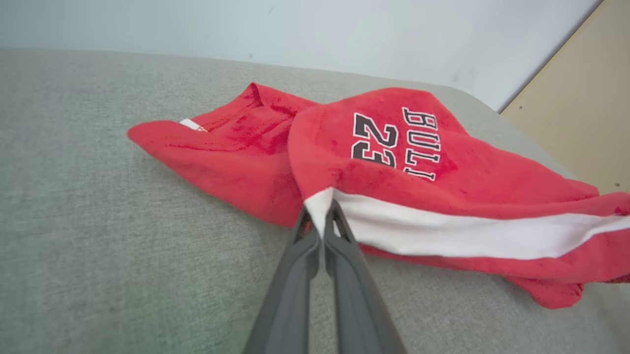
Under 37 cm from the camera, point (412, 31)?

No

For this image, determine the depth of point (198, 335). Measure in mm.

About 94 mm

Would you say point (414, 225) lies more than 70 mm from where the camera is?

Yes

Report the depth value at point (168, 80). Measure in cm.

About 21.7 cm

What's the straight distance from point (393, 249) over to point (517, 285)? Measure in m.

About 0.106 m

